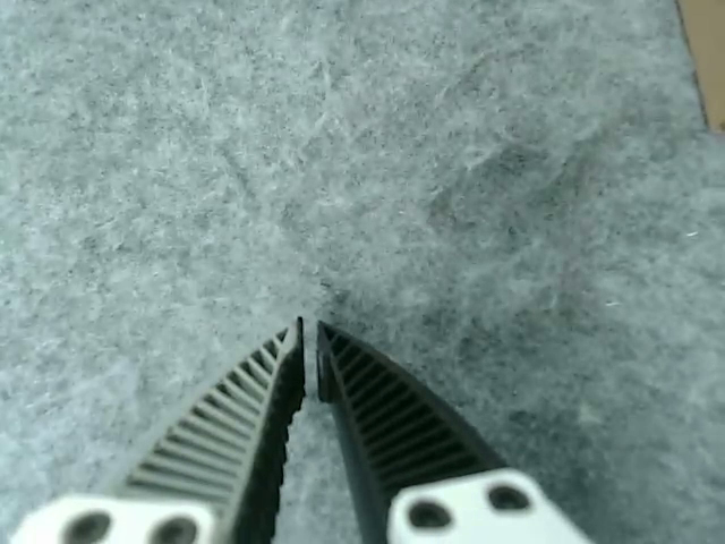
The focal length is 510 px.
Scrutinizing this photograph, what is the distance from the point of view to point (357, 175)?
153 millimetres

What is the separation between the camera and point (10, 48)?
169 mm

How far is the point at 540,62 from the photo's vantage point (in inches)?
6.22

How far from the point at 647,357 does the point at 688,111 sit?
75 mm

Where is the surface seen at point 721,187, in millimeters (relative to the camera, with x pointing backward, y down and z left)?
(-147, -26, -103)

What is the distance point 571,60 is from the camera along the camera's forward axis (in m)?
0.158

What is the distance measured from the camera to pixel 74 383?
0.146 m

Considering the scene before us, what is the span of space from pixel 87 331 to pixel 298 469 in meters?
0.073

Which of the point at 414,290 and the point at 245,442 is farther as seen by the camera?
the point at 414,290

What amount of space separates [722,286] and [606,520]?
0.071 meters

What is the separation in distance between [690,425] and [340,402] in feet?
0.314

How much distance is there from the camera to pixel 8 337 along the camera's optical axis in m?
0.150

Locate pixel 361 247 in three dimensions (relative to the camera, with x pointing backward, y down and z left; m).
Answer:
(-0.148, -0.009, 0.000)

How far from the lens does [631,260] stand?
0.144 m

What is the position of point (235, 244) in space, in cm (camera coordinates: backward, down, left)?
(-15.1, -1.0, 3.7)

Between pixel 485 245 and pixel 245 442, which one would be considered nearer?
pixel 245 442

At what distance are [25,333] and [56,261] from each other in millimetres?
23

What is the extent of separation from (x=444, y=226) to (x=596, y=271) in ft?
0.144

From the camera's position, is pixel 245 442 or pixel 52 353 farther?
pixel 52 353

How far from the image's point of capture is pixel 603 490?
0.132 m

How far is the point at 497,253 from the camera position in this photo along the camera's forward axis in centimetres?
14.6
